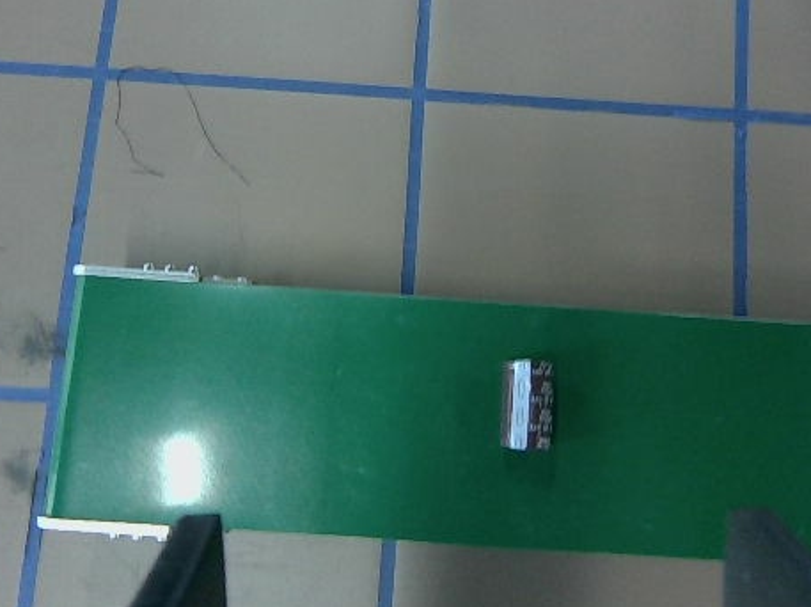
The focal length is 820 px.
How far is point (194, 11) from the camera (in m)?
0.631
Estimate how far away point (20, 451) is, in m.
0.569
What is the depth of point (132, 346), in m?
0.514
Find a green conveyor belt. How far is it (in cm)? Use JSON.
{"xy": [311, 410], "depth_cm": 50.8}
